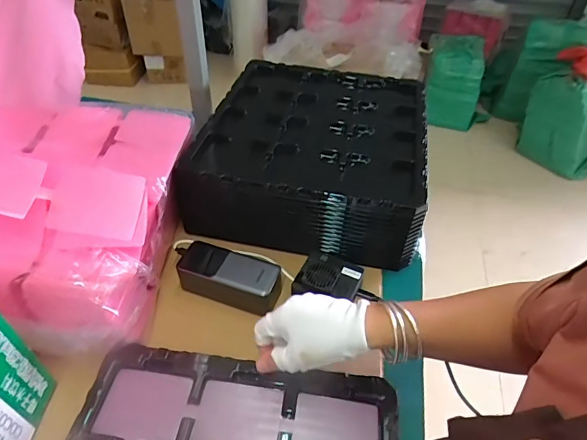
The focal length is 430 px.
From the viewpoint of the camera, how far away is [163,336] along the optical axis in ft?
1.743

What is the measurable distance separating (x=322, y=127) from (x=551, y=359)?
490mm

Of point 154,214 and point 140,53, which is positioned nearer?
point 154,214

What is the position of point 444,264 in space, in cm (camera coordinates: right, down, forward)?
(62.0, 18.1, 176.3)

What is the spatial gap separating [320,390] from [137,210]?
28.4 cm

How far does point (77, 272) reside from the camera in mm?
436

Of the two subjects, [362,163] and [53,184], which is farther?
[362,163]

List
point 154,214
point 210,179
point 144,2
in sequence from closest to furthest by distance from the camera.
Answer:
1. point 154,214
2. point 210,179
3. point 144,2

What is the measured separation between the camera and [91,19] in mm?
2343

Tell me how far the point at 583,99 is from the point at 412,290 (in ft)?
5.978

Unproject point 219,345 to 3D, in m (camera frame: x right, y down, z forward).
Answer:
(-0.091, 0.153, 0.525)

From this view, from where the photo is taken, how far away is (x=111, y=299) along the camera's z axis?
44.9cm

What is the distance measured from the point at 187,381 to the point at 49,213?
237 mm

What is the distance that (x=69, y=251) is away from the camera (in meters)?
0.434

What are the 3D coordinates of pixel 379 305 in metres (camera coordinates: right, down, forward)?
(0.090, 0.090, 0.450)

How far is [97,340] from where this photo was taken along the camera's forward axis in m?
0.454

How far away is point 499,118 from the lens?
2.575 meters

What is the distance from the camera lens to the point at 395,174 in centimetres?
63.9

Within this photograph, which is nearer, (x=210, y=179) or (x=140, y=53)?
(x=210, y=179)

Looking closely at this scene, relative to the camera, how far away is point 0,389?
1.306 ft

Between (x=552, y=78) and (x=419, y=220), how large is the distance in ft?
5.749

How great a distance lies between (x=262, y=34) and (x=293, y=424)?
88.58 inches

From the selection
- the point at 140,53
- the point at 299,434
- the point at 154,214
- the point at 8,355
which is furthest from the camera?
the point at 140,53
